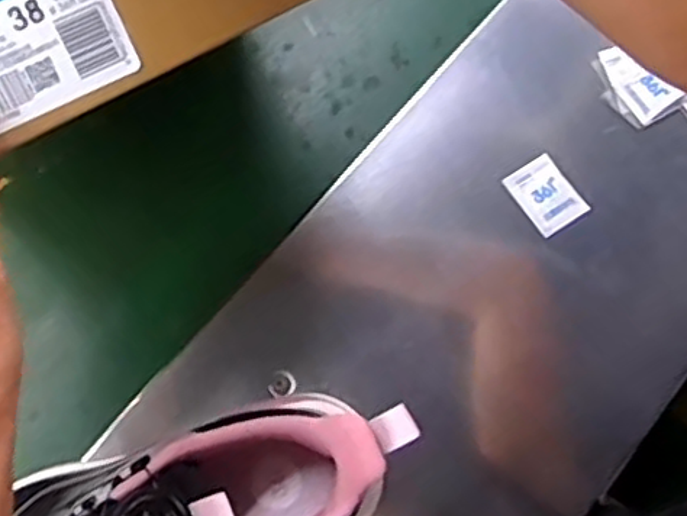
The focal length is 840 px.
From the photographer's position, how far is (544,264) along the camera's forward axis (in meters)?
0.538

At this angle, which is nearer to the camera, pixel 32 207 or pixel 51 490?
pixel 51 490

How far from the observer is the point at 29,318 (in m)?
0.524

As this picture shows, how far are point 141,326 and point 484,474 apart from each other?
231mm

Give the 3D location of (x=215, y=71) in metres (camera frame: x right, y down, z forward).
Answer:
(-0.091, -0.133, 0.588)

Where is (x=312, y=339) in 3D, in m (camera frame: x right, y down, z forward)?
(-0.020, 0.050, 0.526)

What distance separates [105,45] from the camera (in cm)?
30.1

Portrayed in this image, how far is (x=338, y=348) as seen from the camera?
0.527 m

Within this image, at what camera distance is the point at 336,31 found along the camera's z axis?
590 millimetres

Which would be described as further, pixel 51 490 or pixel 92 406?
pixel 92 406

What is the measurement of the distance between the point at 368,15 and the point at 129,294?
258 mm

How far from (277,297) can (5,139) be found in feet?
0.827

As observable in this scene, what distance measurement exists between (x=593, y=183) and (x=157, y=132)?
0.964 feet

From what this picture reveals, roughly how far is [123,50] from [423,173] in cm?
27.6

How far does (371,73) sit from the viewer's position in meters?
0.589

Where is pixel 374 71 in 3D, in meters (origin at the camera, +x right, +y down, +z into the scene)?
(0.022, -0.132, 0.589)

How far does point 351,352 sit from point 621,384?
16.2 cm

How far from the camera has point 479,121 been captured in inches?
21.60

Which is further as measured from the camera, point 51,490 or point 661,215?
point 661,215

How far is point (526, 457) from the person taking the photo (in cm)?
52.2

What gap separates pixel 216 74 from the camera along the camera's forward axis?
1.932 feet
